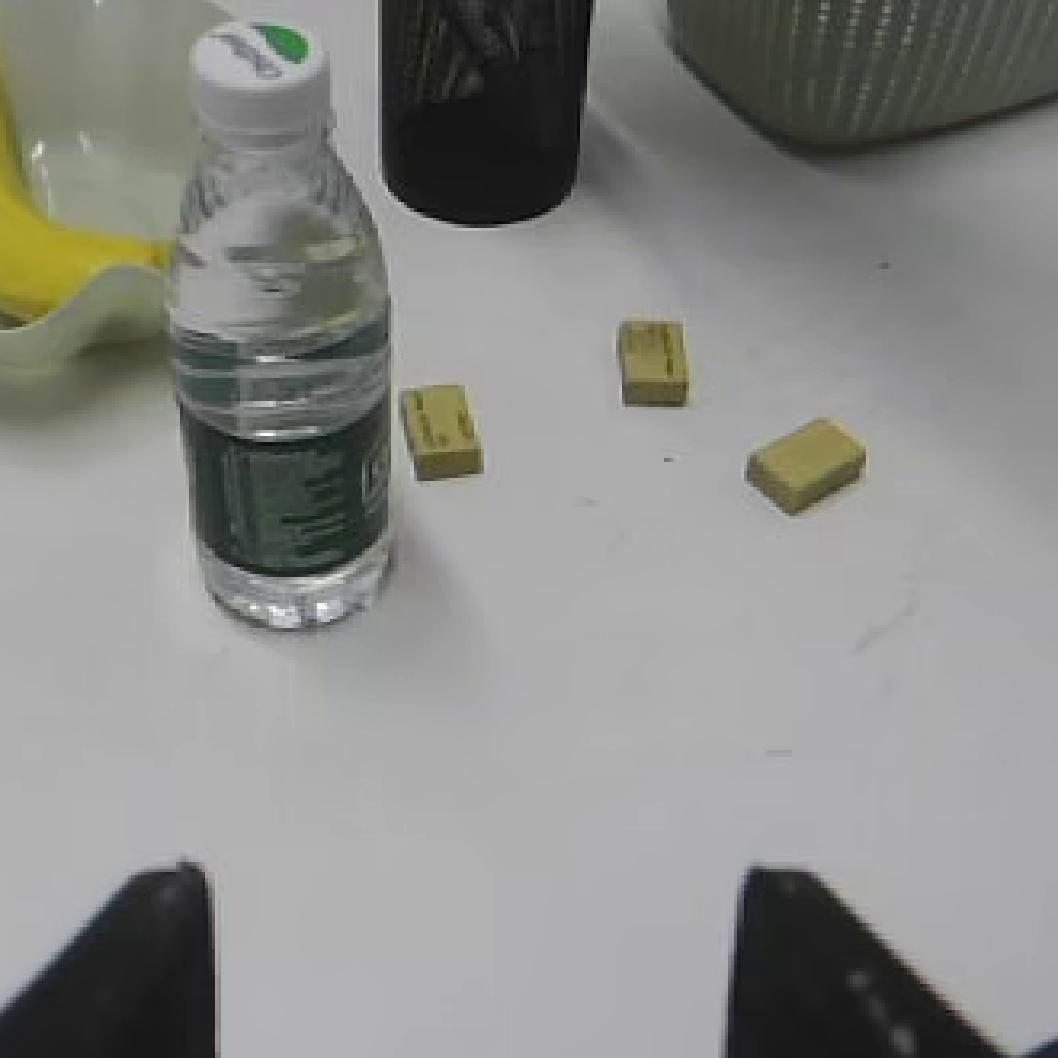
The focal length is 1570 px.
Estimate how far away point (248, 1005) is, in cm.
37.7
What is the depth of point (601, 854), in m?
0.41
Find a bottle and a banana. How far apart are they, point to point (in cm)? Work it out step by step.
Bottle: at (280, 293), depth ≈ 36.7 cm
Banana: at (24, 261), depth ≈ 52.2 cm
Difference across the image ≈ 10.6 cm
Depth difference = 52.2 − 36.7 = 15.5 cm
Distance = √(difference across the image² + depth difference²) = √(10.6² + 15.5²) = 18.8 cm
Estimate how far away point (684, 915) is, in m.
0.40
